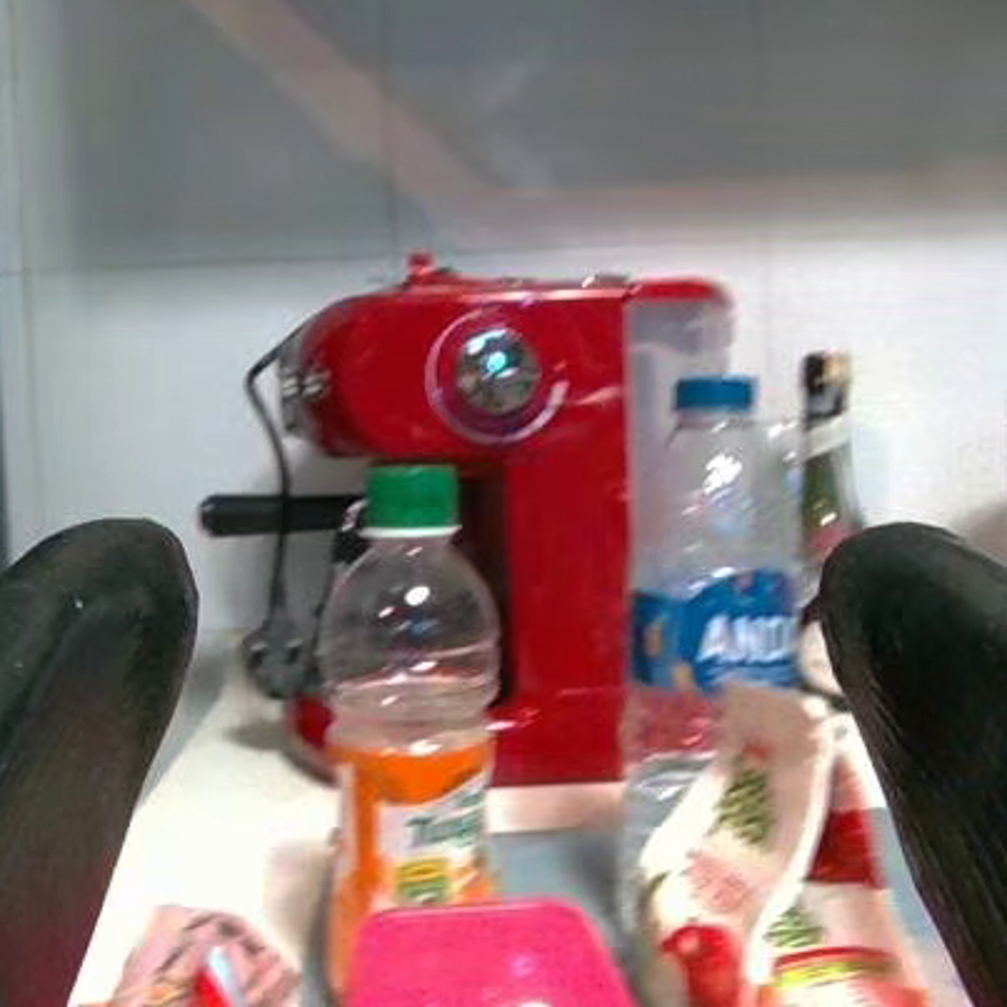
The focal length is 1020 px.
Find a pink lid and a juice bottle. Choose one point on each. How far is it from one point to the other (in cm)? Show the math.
Pink lid: at (463, 985), depth ≈ 24.2 cm
Juice bottle: at (408, 640), depth ≈ 32.4 cm
Offset across the image ≈ 7.0 cm
Depth offset = 32.4 − 24.2 = 8.2 cm
Distance = √(offset across the image² + depth offset²) = √(7.0² + 8.2²) = 10.8 cm
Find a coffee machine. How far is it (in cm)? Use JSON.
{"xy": [530, 386], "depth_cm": 54.7}
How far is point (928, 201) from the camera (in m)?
0.819
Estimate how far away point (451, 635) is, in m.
0.327
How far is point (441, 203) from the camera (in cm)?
80.0
